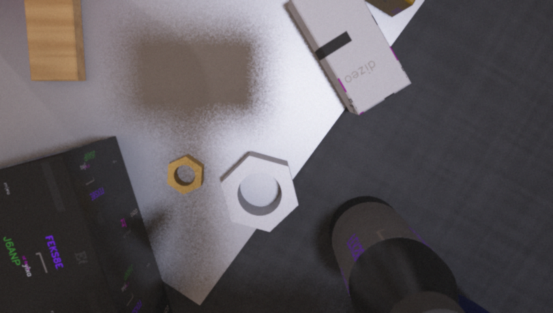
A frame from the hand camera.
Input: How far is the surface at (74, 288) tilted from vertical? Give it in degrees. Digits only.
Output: 90
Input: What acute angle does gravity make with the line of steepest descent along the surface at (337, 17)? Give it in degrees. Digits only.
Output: 90
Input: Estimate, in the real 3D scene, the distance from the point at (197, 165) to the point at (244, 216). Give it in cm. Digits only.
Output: 3.9
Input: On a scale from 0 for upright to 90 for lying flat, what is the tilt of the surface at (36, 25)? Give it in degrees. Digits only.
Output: 90
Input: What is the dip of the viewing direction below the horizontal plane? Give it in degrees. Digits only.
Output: 81
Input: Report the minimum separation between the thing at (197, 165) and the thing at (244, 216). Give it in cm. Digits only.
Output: 1.2
